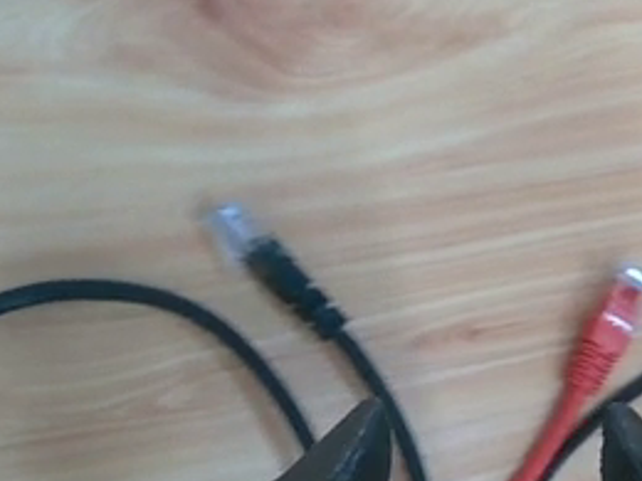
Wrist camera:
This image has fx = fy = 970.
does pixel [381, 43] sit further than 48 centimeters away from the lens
No.
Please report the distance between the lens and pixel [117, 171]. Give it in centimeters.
26.9 centimeters.
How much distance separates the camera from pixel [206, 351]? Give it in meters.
0.263 meters.
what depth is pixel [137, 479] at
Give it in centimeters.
25.2 centimeters.
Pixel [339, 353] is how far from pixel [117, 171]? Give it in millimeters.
76 millimeters.
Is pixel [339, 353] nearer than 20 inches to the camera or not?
Yes.
